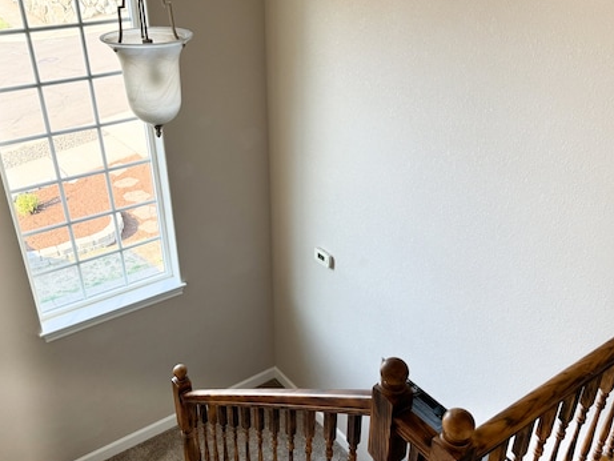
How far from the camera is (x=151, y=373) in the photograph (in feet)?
14.1

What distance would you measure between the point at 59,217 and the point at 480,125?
248cm

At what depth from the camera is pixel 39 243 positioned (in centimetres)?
365

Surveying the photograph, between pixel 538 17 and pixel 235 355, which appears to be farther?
pixel 235 355

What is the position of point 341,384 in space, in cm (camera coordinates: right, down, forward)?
(24, 107, 422)

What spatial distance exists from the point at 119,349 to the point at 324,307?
4.65 feet

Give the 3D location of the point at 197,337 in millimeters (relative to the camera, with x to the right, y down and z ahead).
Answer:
(-800, 785, 4435)

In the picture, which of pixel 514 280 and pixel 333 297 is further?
pixel 333 297

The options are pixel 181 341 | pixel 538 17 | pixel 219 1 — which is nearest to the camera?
pixel 538 17

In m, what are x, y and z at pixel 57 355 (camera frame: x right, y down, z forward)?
(-1.58, 0.79, 3.83)

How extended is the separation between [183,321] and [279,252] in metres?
0.85

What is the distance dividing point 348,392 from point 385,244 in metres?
1.70

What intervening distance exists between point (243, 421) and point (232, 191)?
1.99 metres

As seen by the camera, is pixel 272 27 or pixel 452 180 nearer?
pixel 452 180

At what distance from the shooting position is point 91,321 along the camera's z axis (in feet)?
12.6

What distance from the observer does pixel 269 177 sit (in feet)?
14.1

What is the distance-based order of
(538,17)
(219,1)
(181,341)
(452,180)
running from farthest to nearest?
(181,341)
(219,1)
(452,180)
(538,17)

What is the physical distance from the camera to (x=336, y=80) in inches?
134

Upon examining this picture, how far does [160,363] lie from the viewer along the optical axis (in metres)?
4.32

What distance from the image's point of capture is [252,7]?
3.75 m

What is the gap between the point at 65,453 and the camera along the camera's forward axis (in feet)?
13.5

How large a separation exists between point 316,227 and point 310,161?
431mm

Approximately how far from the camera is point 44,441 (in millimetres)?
4003
